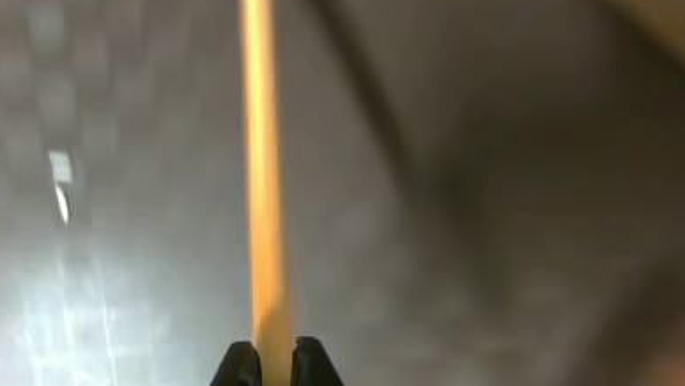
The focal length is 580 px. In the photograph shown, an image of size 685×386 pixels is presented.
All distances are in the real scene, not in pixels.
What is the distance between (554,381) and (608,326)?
0.024 m

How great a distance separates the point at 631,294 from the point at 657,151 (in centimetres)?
4.7

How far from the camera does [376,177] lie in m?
0.189

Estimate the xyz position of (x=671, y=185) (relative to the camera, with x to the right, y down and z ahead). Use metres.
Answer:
(0.105, -0.003, 0.194)

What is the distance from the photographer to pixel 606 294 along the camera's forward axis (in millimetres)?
194

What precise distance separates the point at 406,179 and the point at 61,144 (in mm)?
116

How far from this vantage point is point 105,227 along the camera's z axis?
0.186 meters

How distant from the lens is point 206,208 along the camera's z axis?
18.7 cm

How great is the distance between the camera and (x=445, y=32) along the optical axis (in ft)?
0.622

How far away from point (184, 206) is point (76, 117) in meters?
0.047

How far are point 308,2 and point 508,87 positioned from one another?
2.78 inches

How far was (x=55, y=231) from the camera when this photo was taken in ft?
0.607

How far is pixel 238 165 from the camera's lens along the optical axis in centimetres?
18.7

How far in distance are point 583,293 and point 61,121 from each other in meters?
0.181

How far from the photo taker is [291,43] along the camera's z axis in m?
0.187

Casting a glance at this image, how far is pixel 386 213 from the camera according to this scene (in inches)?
7.47

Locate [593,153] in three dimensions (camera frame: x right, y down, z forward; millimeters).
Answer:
(80, -13, 193)

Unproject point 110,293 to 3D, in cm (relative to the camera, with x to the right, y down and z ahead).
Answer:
(-7.8, 3.3, 18.6)
